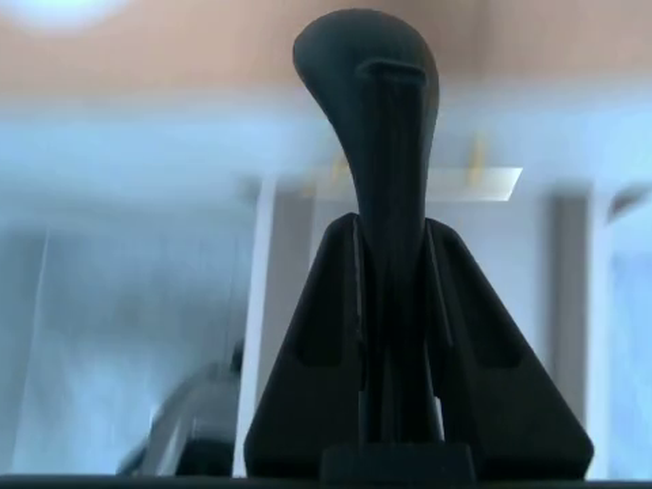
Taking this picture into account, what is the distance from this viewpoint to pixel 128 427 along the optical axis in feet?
3.551

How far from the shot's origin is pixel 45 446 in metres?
1.160

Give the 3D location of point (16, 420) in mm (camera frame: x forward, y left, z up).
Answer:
(1161, 764, -437)

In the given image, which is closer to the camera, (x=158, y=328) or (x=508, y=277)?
(x=508, y=277)

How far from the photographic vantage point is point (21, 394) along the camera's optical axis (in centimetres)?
116.4

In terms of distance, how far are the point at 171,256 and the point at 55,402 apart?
489 millimetres

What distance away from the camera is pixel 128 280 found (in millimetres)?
1103

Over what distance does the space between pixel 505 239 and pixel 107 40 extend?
1.531 ft

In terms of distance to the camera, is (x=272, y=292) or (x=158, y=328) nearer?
(x=272, y=292)

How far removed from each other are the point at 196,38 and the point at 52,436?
1261 millimetres

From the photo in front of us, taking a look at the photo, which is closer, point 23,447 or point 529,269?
point 529,269

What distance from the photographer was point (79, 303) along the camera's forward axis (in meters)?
1.145

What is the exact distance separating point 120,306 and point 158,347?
143mm

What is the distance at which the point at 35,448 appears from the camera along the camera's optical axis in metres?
1.169

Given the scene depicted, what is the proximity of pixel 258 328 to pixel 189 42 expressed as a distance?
1.094 ft

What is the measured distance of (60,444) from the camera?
1.145 m

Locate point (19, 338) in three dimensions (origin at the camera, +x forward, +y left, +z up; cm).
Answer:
(114.5, 74.7, -23.1)

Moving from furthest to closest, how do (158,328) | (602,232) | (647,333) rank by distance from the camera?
(158,328)
(647,333)
(602,232)

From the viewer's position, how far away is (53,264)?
46.19 inches

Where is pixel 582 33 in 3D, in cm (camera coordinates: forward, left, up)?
(16.9, -10.2, 8.4)

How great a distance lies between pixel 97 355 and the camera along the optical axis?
1120 mm

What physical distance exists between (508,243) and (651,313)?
432 mm

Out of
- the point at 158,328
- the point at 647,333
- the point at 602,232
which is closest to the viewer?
the point at 602,232
